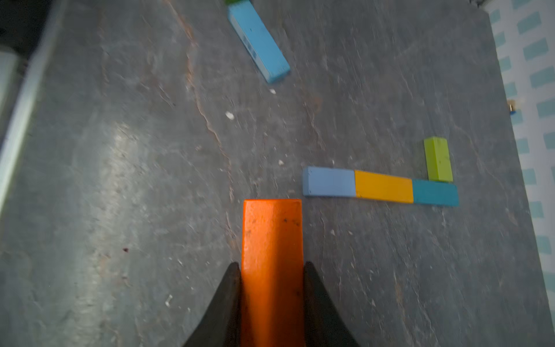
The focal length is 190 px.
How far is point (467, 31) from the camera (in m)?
0.396
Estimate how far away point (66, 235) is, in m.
0.148
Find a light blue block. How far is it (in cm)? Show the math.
Position in the image: (432, 193)
Edge pixels: (434, 204), (436, 181)
Size in pixels = √((436 − 434)² + (204 − 181)²) = 23 px
Actual size ≈ 3.0 cm
Depth = focal length × actual size ÷ size in pixels = 190 × 3.0 ÷ 23 = 24.8 cm
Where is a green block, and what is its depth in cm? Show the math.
Position in the image: (436, 148)
Edge pixels: (435, 137), (441, 181)
Size in pixels = √((441 − 435)² + (181 − 137)²) = 44 px
Actual size ≈ 6.1 cm
Depth = focal length × actual size ÷ size in pixels = 190 × 6.1 ÷ 44 = 26.3 cm
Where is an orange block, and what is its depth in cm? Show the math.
Position in the image: (272, 313)
Edge pixels: (241, 273), (303, 273)
Size in pixels = 303 − 241 = 62 px
Actual size ≈ 2.6 cm
Depth = focal length × actual size ÷ size in pixels = 190 × 2.6 ÷ 62 = 8.0 cm
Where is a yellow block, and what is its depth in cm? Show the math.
Position in the image: (376, 187)
Edge pixels: (382, 200), (385, 175)
Size in pixels = √((385 − 382)² + (200 − 175)²) = 25 px
Actual size ≈ 3.0 cm
Depth = focal length × actual size ÷ size in pixels = 190 × 3.0 ÷ 25 = 22.8 cm
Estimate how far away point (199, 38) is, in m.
0.210
